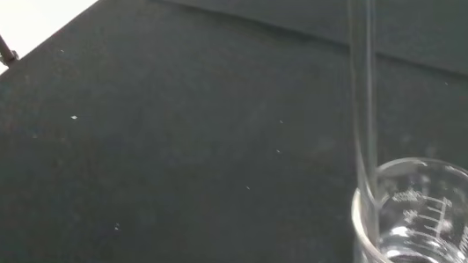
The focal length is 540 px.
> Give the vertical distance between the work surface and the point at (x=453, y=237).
Roughly 54 mm
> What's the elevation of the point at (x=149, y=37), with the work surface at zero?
Roughly 0 mm
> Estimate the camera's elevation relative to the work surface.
Roughly 311 mm
